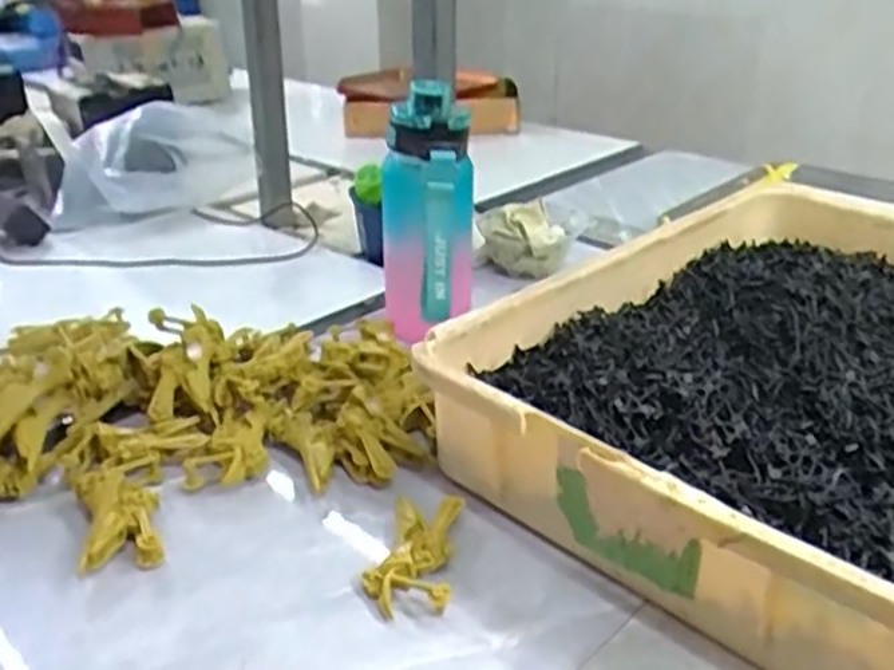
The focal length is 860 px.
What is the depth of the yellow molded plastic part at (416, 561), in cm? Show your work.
Opposite edges: (442, 499), (442, 611)
Actual size ≈ 6.8 cm
Size in the image = 611 − 499 = 112 px
Distance = focal length × actual size ÷ size in the image = 860 × 6.8 ÷ 112 = 52.2 cm
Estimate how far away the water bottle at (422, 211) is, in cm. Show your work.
Opposite edges: (422, 79), (422, 339)
Actual size ≈ 22.9 cm
Size in the image = 339 − 79 = 260 px
Distance = focal length × actual size ÷ size in the image = 860 × 22.9 ÷ 260 = 75.7 cm
